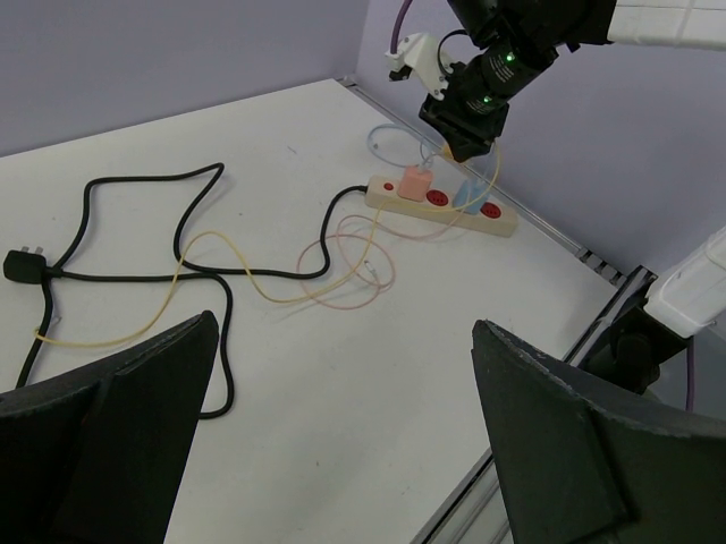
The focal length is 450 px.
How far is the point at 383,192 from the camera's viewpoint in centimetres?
68.9

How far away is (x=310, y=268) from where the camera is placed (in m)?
0.596

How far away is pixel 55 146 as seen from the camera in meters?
0.634

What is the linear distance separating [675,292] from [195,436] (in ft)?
1.627

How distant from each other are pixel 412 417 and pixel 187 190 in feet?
1.443

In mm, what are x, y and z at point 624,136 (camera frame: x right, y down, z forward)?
(409, -215, 684)

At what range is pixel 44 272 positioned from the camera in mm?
487

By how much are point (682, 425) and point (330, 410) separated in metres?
0.436

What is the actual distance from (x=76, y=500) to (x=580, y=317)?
684 millimetres

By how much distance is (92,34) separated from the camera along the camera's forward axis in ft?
1.909

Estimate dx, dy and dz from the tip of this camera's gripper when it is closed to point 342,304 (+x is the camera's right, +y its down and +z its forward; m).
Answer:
(-0.019, 0.020, 0.419)

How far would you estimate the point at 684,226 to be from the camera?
68.2 cm

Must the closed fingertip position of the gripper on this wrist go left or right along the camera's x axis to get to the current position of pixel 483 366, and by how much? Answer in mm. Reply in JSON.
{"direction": "right", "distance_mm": 43}

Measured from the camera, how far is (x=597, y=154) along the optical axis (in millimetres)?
723

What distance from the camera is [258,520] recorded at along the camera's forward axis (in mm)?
393

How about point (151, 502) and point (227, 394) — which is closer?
point (151, 502)

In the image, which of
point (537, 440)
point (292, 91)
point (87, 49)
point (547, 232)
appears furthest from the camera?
point (292, 91)

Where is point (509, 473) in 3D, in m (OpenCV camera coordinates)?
(0.038, 0.050, 0.112)

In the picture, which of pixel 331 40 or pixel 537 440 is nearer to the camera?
pixel 537 440

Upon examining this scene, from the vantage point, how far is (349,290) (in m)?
0.585

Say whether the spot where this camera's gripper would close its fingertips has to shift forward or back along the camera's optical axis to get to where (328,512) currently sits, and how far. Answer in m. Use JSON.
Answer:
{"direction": "forward", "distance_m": 0.260}

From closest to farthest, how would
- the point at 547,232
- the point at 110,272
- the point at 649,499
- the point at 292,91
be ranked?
the point at 649,499 < the point at 110,272 < the point at 547,232 < the point at 292,91

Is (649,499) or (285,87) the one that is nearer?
(649,499)

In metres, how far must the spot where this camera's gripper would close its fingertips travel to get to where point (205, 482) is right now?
0.335

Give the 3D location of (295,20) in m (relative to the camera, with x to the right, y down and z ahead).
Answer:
(-0.119, -0.459, 0.795)

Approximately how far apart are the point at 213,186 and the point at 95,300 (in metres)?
0.241

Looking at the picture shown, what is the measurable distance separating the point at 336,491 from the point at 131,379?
14.91 inches
